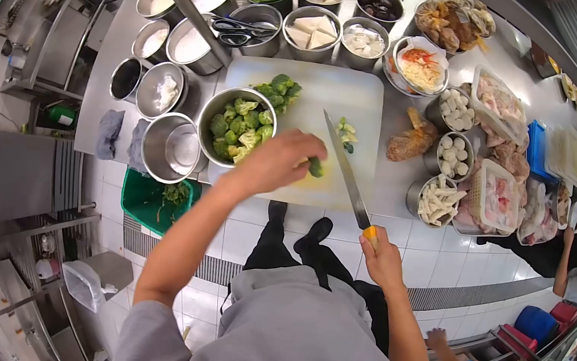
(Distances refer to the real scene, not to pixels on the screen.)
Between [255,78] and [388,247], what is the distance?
48.9cm

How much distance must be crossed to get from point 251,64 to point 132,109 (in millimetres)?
408

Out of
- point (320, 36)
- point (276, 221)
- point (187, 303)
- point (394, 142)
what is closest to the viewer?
point (320, 36)

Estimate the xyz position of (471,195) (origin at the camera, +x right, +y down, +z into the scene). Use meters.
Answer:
(0.469, 0.043, 0.461)

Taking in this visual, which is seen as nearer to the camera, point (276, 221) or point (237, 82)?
point (237, 82)

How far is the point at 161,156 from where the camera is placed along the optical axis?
1.792 feet

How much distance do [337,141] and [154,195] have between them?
104.4 cm

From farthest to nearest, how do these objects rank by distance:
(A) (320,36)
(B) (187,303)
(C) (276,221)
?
(B) (187,303), (C) (276,221), (A) (320,36)

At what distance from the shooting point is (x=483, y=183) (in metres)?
0.40

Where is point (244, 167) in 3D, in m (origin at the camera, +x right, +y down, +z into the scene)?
(-0.062, -0.018, 0.323)

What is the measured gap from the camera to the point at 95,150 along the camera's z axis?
1.883ft

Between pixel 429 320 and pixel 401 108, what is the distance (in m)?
1.66

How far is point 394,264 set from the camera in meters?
0.41

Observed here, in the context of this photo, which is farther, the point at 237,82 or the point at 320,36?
the point at 237,82

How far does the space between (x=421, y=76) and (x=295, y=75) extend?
306 mm

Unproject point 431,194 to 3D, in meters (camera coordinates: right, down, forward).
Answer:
(0.327, 0.034, 0.461)

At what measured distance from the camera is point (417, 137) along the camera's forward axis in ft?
1.59

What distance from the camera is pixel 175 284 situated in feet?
0.99

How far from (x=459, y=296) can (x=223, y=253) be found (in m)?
1.83

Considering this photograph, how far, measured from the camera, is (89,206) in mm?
1383

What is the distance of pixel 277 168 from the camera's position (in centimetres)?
32.1

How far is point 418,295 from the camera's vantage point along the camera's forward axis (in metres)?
1.34
